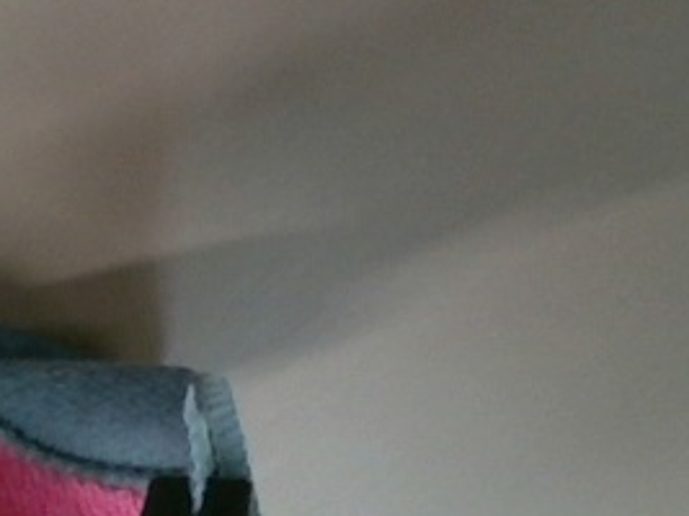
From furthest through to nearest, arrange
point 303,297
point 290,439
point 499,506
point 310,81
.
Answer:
point 499,506 → point 290,439 → point 303,297 → point 310,81

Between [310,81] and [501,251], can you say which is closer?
[310,81]

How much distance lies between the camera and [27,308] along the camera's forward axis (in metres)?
0.220

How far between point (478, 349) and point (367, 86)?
8.2 cm

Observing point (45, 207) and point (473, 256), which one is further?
point (473, 256)

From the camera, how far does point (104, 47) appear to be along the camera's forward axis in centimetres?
18.7

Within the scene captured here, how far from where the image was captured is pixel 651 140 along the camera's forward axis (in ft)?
0.737

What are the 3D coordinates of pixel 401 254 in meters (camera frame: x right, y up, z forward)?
(0.013, 0.001, 0.231)

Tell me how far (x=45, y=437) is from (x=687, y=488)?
0.195m

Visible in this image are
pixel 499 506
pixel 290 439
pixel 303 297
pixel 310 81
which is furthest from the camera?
pixel 499 506

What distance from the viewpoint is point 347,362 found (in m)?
0.248

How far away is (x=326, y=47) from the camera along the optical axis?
0.642 feet

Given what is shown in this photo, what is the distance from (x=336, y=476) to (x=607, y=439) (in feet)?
0.246

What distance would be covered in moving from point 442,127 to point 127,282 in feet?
0.252

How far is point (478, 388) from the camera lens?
0.262 metres

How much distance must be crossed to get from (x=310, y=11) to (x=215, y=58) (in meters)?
0.021

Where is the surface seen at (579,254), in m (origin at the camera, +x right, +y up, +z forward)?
(0.055, 0.001, 0.241)

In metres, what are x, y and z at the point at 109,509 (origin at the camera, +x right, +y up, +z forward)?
(-0.043, -0.046, 0.185)

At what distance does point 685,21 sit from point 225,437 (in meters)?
0.125

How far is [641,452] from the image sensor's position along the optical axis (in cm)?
29.0

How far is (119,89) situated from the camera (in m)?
0.192

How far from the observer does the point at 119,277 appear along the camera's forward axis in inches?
8.66

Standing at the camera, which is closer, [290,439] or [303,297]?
[303,297]
